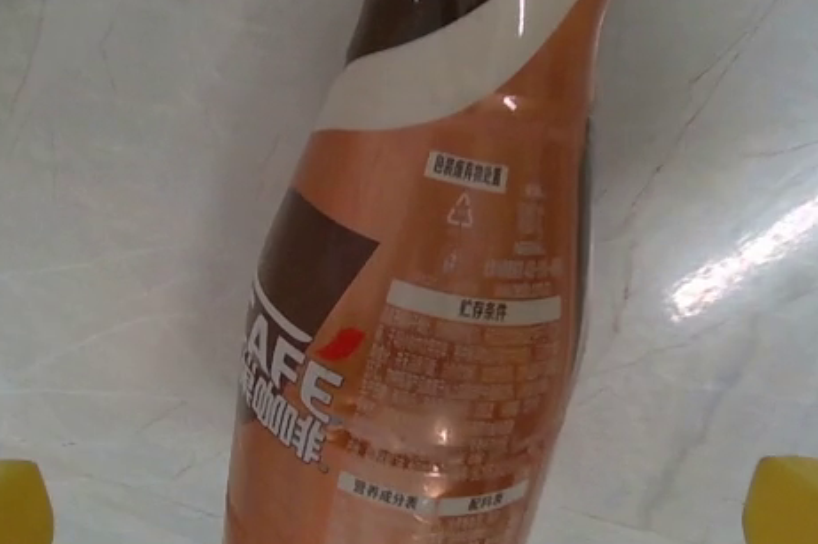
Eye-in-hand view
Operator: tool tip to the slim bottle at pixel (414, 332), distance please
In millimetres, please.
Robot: 22 millimetres.
